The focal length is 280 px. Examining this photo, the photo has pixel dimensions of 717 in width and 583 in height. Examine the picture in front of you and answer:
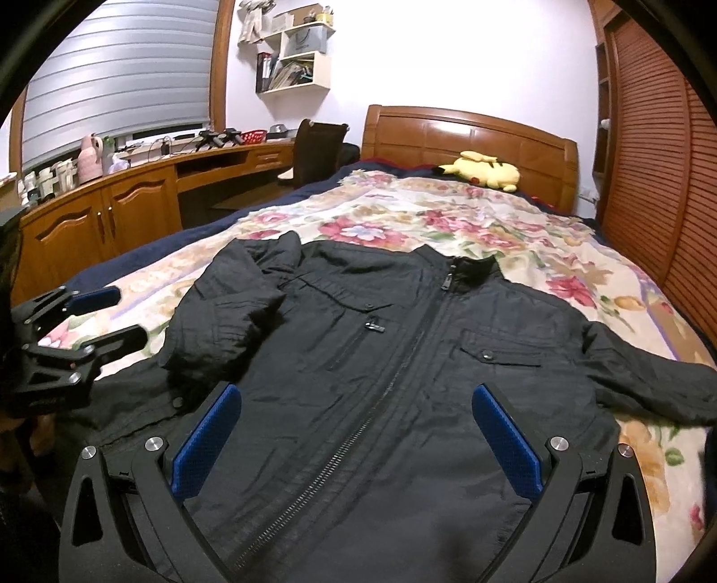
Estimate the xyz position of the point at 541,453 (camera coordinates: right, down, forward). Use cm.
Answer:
(5.3, 4.4, 6.1)

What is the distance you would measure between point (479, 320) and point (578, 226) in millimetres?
1162

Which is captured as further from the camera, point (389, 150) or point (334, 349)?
point (389, 150)

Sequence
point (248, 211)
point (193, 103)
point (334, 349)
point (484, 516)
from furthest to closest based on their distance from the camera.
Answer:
point (193, 103), point (248, 211), point (334, 349), point (484, 516)

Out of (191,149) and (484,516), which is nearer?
(484,516)

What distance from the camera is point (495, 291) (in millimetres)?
448

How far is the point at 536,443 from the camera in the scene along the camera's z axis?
6.6 centimetres

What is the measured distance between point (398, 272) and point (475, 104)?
5.066 feet

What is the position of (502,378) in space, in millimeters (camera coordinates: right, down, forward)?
(168, 90, 295)

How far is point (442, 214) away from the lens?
933 millimetres

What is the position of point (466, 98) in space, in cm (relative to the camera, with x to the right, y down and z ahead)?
(65.1, -125.6, 129.0)

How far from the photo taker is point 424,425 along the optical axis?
23.8cm

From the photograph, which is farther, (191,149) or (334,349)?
(191,149)

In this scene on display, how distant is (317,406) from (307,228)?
0.559 m

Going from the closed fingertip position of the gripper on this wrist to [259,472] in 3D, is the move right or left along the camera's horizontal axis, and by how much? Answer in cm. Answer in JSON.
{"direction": "left", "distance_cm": 8.2}

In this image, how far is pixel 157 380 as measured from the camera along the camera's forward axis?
0.833ft

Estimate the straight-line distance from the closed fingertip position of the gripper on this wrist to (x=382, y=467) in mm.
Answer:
115

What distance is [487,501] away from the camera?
16.5 centimetres

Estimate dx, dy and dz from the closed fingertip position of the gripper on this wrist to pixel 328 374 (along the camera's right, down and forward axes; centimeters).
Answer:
(-3.5, 3.8, 15.7)

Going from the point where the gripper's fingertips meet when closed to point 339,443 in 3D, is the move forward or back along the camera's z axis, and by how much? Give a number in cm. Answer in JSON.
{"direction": "forward", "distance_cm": 8.1}

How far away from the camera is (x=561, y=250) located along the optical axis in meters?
0.724

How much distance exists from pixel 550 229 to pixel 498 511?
1127 millimetres

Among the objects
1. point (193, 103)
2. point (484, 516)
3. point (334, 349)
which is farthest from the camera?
point (193, 103)

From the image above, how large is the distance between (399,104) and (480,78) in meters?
0.569

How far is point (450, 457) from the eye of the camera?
20.6 centimetres

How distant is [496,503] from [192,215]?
4.978 feet

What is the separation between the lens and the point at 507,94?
1.166m
